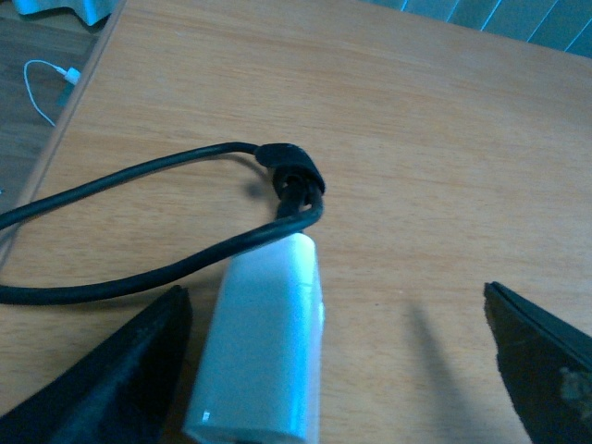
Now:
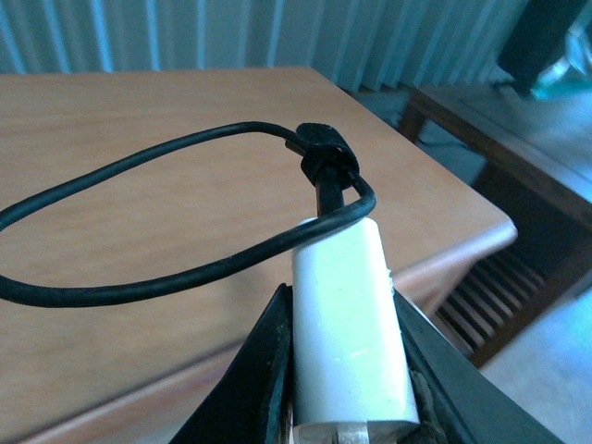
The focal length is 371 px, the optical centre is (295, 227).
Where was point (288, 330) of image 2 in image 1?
on the gripper
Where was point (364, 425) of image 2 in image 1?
moved
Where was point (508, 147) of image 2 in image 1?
out of view
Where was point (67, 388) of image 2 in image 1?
out of view
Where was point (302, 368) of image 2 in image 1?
moved
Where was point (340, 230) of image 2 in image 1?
moved
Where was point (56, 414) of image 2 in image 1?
out of view
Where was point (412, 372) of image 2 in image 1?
on the gripper
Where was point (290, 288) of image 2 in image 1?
on the gripper
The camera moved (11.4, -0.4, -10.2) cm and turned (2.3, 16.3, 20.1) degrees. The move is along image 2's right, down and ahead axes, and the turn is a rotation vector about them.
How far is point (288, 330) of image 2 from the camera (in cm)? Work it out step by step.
Match in image 1: it moves with the camera, so can't triangulate
Estimated depth ≈ 7.9 cm
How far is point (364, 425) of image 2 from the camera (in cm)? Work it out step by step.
Match in image 1: it moved, so can't triangulate
Estimated depth ≈ 6.3 cm
